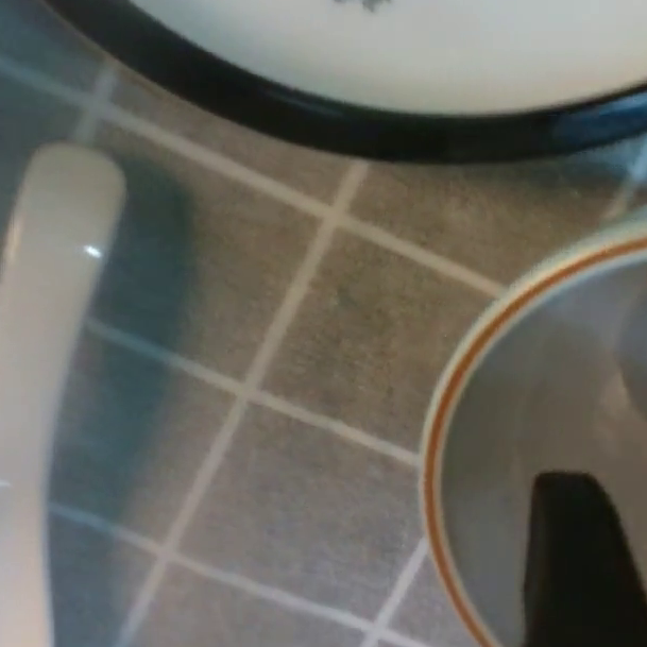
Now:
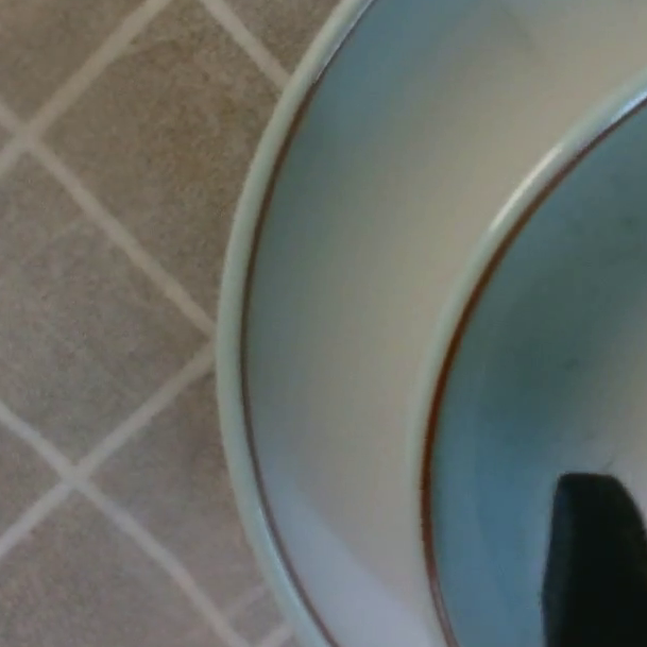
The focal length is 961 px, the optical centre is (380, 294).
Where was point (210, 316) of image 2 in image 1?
out of view
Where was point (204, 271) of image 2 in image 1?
out of view
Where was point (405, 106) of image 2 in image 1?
out of view
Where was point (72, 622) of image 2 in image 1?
out of view
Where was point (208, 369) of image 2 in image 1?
out of view
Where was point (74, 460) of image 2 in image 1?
out of view
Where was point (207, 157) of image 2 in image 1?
out of view
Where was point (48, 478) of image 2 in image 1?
out of view
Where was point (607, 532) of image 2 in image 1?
on the gripper
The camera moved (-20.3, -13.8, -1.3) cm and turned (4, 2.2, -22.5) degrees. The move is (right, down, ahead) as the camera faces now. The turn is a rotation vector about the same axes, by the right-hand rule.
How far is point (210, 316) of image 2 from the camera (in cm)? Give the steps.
In image 1: out of view, so can't triangulate
Depth by eye: about 17.2 cm
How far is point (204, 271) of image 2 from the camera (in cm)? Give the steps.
In image 1: out of view, so can't triangulate
Depth by eye: about 17.1 cm
